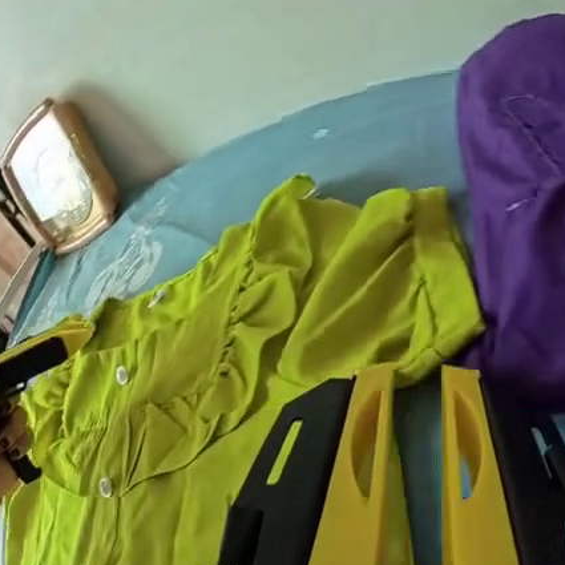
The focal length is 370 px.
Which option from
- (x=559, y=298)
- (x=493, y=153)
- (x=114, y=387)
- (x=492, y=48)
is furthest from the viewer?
(x=114, y=387)

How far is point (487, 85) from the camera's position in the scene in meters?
0.329

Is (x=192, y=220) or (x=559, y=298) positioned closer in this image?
(x=559, y=298)

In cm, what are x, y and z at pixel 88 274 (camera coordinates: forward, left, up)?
(93.4, 49.3, 4.2)

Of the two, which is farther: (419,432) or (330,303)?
(330,303)

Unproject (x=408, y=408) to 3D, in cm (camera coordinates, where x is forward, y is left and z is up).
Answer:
(24.3, -8.7, -8.8)

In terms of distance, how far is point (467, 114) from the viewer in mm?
349

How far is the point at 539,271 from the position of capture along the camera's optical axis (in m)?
0.165

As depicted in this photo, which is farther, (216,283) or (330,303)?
(216,283)

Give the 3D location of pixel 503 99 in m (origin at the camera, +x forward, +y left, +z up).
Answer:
(0.304, -0.190, 0.189)

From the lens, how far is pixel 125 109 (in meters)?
0.943

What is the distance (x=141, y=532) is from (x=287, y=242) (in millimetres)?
329

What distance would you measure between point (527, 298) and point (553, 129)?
0.587 ft

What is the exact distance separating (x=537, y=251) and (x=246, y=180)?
22.18 inches

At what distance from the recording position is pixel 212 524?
0.273 m

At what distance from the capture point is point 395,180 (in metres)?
0.432

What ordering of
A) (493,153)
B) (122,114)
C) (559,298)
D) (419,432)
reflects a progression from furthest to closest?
(122,114) → (493,153) → (419,432) → (559,298)

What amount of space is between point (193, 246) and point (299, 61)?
428mm

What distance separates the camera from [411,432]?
230mm

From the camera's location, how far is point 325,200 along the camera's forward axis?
0.438m

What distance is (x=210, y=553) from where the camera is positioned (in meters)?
0.256

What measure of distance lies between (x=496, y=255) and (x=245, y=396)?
0.795 feet

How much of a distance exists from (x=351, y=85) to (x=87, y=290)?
711 mm
